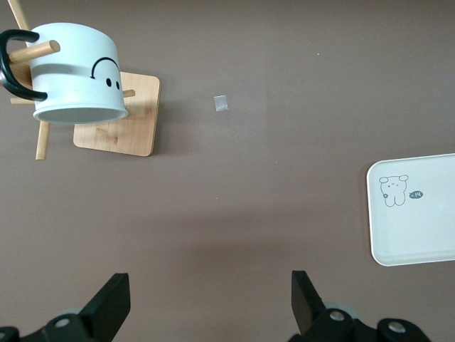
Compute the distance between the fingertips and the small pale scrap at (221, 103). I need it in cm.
about 43.9 cm

